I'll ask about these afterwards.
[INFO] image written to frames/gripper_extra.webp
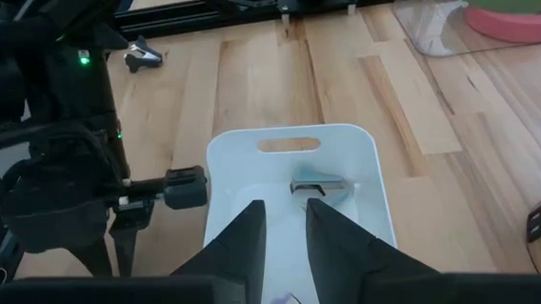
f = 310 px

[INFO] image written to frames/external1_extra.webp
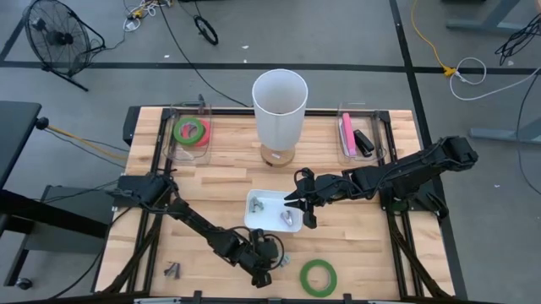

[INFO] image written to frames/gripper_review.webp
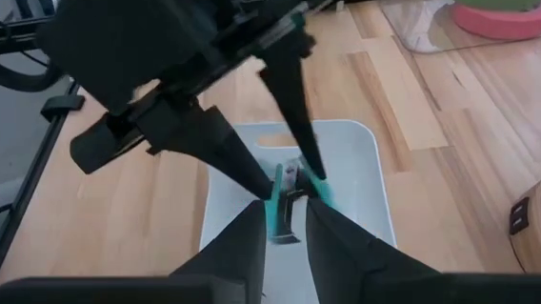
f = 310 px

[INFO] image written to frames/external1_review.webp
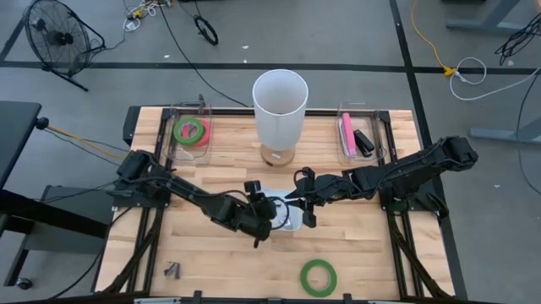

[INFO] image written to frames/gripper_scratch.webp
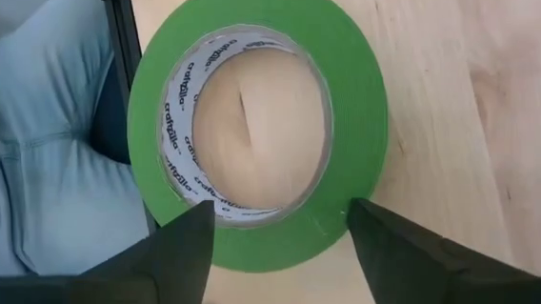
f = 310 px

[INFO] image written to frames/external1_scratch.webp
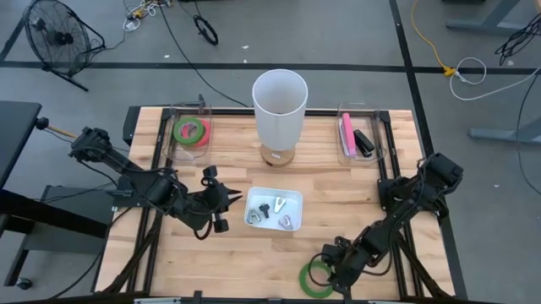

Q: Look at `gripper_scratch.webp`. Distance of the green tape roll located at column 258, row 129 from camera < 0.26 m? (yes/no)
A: yes
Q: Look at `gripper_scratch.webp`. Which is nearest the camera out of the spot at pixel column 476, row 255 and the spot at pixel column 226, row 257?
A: The spot at pixel column 476, row 255 is closer.
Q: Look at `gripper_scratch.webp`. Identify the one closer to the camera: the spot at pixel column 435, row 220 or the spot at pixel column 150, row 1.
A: The spot at pixel column 435, row 220 is closest.
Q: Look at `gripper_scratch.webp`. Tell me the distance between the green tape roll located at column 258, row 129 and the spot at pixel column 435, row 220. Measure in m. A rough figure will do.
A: roughly 0.08 m
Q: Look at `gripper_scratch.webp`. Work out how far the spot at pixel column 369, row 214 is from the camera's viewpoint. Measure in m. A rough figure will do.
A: Approximately 0.09 m.
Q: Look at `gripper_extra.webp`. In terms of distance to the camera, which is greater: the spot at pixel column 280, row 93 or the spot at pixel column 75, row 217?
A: The spot at pixel column 280, row 93, it's more distant.
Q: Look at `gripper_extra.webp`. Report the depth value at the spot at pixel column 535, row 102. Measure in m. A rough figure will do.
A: Approximately 0.36 m.
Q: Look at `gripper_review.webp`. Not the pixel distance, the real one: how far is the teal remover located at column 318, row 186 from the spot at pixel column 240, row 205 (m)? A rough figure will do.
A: roughly 0.13 m
